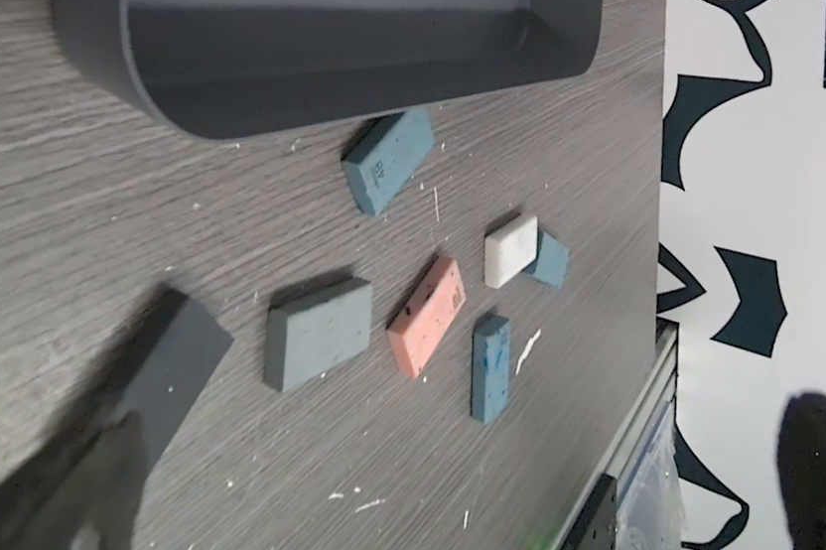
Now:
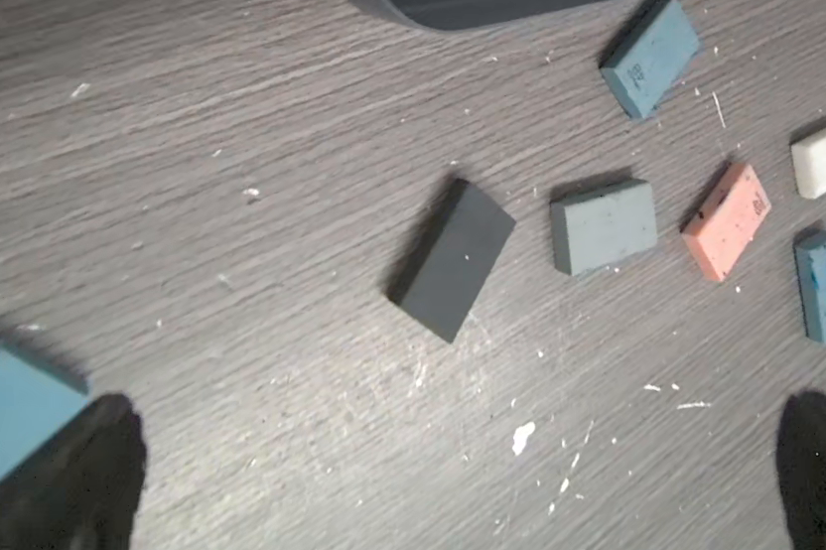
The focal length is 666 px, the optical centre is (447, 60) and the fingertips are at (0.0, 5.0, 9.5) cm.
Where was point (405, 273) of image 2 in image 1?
[87, 413]
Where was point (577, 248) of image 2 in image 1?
[292, 361]
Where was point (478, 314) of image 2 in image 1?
[170, 451]
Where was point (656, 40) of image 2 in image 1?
[400, 137]
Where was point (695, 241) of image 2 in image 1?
[400, 339]
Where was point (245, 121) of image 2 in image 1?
out of view
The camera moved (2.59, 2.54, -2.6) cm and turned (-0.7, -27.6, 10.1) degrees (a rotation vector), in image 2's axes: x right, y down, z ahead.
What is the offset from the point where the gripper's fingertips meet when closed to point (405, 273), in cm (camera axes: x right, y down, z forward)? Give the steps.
Same point in image 1: (87, 413)
Lens distortion: small
With the camera's turn undone = (87, 413) rotated by (0.7, 27.6, -10.1) degrees = (494, 392)
Parallax in y = 392 − 273 = 119 px
Pixels from centre = 392 − 60 = 332 px
Depth = (focal length × move down − pixels from centre × move ahead) / parallax = (666 × 2.54 − 332 × (-2.6)) / 119 = (1691.64 − (-863.2)) / 119 = 2554.84 / 119 = 21.5 cm
Right of the camera ≈ -1.3 cm
Down from the camera ≈ 6.4 cm
Offset = (right, down, depth) − fingertips = (-1.3, 6.4, 21.5) − (0.0, 5.0, 9.5) = (-1.3, 1.4, 12.0) cm
Between the fingers? no
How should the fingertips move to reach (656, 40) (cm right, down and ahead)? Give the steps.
Same point in image 1: (400, 137)
Lens distortion: small
With the camera's turn undone = (400, 137) rotated by (0.7, 27.6, -10.1) degrees = (751, 113)
Parallax in x = 751 − 656 = 95 px
Pixels from centre = 751 − 447 = 304 px
Depth = (focal length × move right − pixels from centre × move ahead) / parallax = (666 × 2.59 − 304 × (-2.6)) / 95 = (1724.94 − (-790.4)) / 95 = 2515.34 / 95 = 26.5 cm
Right of the camera = (x − centre x) × depth / focal length = (656 − 447) × 26.5 / 666 = 8.3 cm
Down from the camera = (y − centre y) × depth / focal length = (40 − 60) × 26.5 / 666 = -0.8 cm
Offset = (right, down, depth) − fingertips = (8.3, -0.8, 26.5) − (0.0, 5.0, 9.5) = (8.3, -5.8, 17.0) cm
Between the fingers? no
